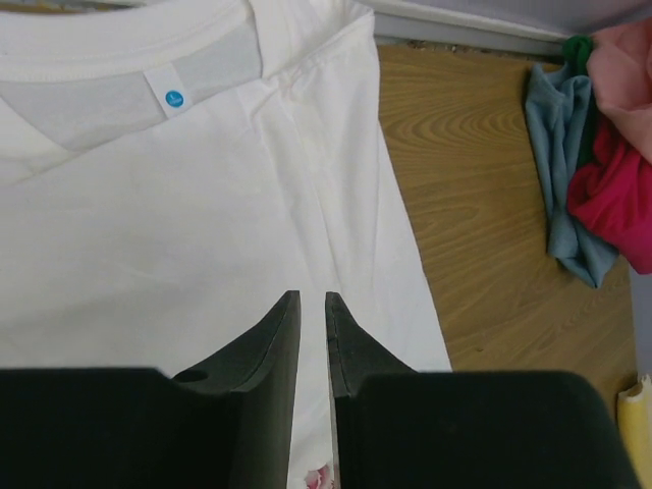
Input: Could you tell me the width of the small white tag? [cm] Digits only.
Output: 1.5
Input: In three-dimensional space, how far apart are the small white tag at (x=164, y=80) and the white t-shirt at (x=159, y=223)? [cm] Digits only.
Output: 7.3
